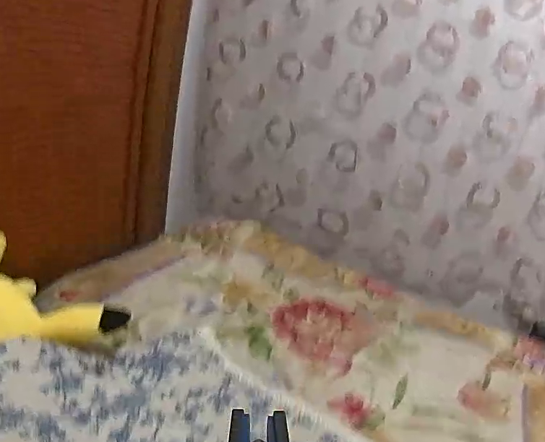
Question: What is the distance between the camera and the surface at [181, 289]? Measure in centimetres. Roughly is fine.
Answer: 108 cm.

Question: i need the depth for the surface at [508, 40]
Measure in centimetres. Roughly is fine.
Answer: 161 cm.

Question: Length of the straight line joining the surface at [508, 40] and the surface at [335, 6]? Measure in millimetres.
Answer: 769 mm.

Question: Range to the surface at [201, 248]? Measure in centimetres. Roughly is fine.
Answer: 130 cm.

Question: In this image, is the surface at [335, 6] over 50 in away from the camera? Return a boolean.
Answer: True

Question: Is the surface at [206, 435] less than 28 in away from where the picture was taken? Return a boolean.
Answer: True

